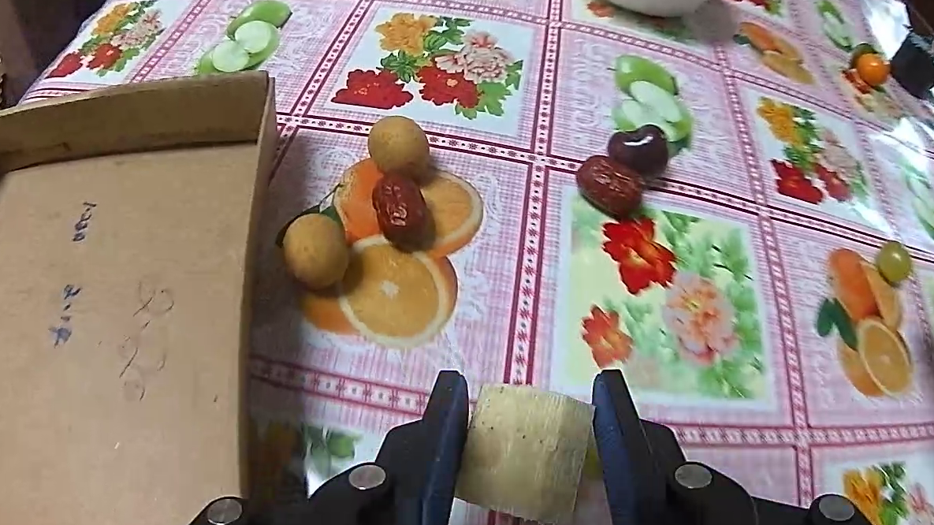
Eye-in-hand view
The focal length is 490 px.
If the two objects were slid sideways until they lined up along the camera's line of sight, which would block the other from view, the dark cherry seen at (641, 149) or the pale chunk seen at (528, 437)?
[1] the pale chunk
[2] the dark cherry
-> [1]
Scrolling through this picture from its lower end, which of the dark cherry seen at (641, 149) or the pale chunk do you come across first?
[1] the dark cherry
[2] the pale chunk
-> [2]
